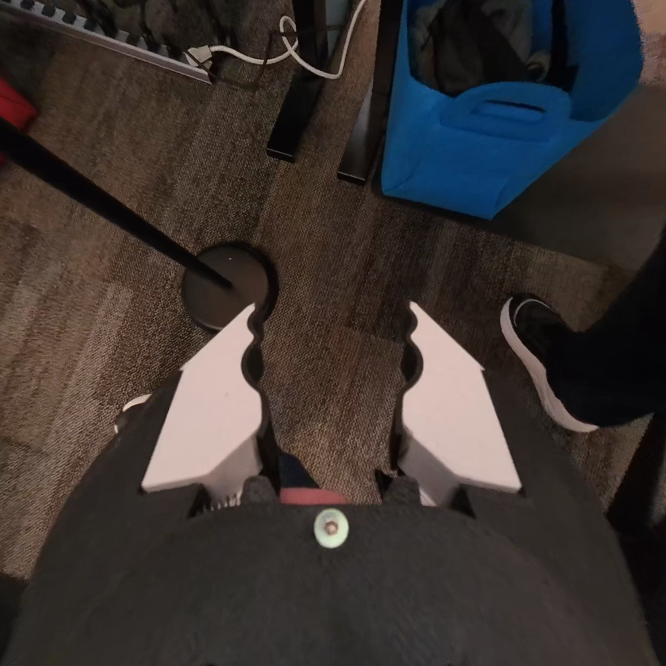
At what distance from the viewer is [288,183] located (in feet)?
2.45

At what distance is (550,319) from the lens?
0.60 m

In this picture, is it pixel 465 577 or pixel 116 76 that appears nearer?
pixel 465 577

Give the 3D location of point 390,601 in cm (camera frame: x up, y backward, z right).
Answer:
(-3.9, -4.1, 0.9)

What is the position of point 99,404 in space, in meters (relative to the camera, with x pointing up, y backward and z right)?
(-0.179, -0.712, -0.589)

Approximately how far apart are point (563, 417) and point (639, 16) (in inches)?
42.81

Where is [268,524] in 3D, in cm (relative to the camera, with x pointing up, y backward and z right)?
(-3.4, -5.0, -1.1)

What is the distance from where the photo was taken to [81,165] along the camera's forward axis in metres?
0.78

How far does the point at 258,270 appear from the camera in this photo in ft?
2.30

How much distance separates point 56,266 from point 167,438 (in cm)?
100.1

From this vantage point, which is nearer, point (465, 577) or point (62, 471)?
point (465, 577)

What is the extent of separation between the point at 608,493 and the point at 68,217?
1.52 meters

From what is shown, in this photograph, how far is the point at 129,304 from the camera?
0.73m

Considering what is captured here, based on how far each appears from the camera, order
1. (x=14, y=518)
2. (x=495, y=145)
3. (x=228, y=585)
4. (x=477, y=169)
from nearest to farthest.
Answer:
1. (x=228, y=585)
2. (x=495, y=145)
3. (x=477, y=169)
4. (x=14, y=518)

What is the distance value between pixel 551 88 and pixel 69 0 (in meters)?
1.32

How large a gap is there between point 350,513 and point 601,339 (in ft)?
1.76

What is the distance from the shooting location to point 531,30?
563 mm

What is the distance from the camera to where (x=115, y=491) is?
5.8 centimetres

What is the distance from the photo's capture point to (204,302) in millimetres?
698

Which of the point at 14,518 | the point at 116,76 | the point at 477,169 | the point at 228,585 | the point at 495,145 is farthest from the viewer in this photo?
the point at 116,76

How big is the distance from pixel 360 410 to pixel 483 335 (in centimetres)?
35.1

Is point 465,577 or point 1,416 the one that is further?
point 1,416

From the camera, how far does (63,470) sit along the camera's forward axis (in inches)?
27.50
